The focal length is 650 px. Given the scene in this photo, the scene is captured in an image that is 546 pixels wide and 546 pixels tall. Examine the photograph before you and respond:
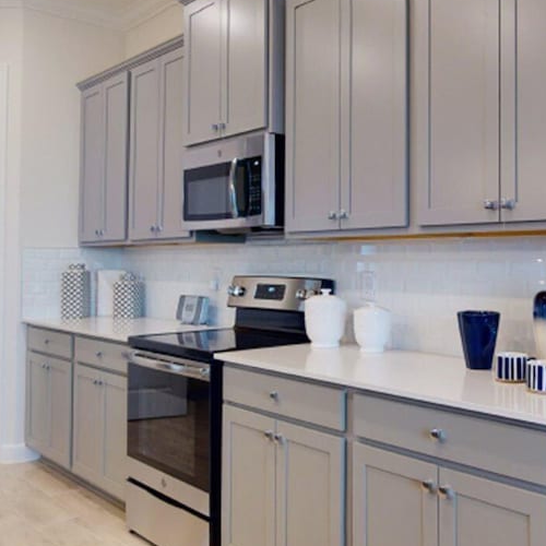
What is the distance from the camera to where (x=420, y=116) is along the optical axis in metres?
2.26

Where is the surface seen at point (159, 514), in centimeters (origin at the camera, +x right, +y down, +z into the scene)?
(-49, 104, 275)

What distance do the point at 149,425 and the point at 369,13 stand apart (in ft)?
6.25

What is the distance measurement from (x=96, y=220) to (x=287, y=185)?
6.01ft

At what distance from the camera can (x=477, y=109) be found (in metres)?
2.09

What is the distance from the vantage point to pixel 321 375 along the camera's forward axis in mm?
2068

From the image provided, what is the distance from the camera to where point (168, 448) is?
8.92 feet

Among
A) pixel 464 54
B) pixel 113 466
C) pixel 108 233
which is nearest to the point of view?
pixel 464 54

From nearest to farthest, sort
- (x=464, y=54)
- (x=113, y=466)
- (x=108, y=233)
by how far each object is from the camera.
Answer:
(x=464, y=54) < (x=113, y=466) < (x=108, y=233)

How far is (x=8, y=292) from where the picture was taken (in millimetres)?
4039

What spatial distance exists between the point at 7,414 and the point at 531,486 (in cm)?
340

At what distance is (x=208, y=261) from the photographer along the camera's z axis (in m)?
3.77

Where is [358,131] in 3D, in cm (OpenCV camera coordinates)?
(32, -53, 246)

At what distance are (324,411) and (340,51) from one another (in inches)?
54.0

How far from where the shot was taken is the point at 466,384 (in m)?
1.91

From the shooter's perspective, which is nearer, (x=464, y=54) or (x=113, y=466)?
(x=464, y=54)

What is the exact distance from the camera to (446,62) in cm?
219

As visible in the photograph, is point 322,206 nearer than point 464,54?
No

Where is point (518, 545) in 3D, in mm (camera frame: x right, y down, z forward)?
(591, 658, 1572)

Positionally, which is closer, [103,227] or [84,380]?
[84,380]

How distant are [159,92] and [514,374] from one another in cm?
250

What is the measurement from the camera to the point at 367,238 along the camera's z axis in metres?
2.60

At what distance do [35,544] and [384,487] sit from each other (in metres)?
1.77
